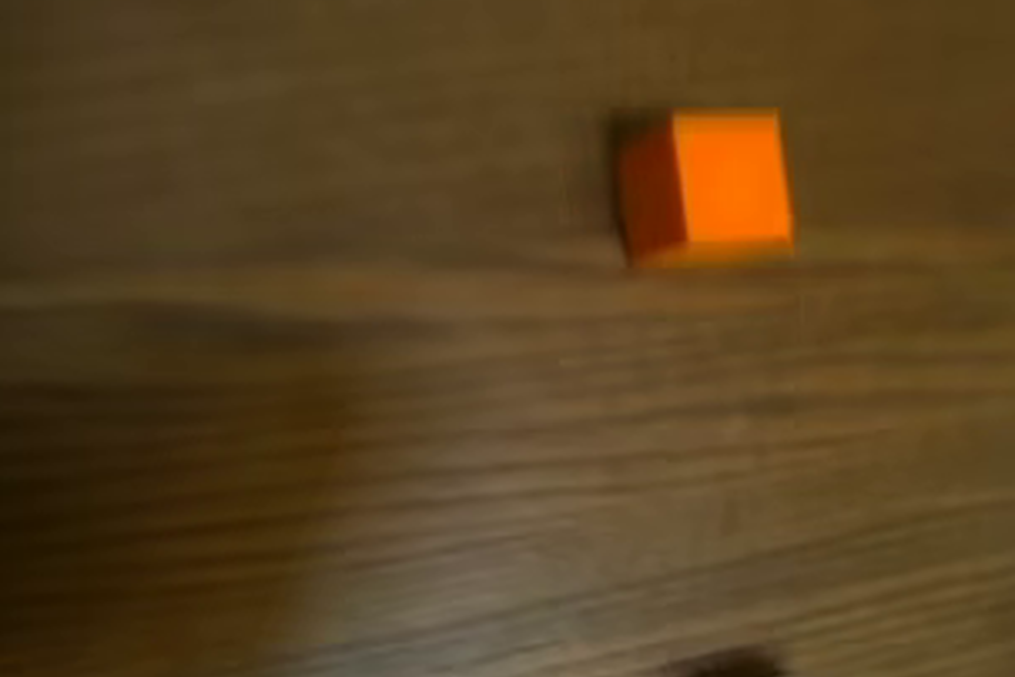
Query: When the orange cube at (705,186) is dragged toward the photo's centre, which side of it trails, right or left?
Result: right
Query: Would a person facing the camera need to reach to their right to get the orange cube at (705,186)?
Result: no
